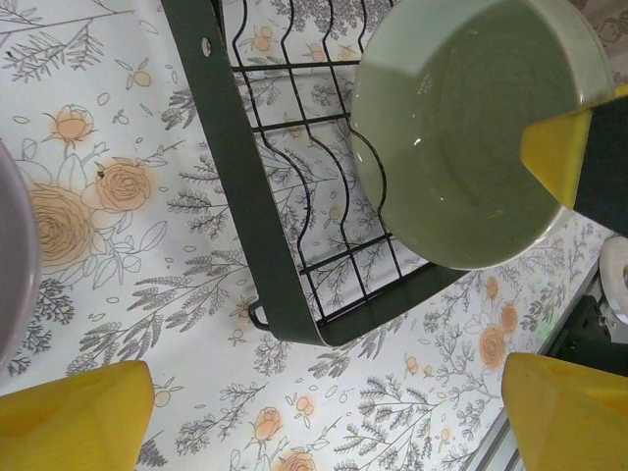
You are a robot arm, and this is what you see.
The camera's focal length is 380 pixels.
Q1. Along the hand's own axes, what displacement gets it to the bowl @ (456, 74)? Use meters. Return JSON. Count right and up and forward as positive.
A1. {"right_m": 0.082, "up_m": 0.060, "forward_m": 0.180}

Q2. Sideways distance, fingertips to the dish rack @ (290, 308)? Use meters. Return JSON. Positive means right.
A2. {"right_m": -0.015}

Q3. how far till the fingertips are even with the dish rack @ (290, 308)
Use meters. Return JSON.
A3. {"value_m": 0.084}

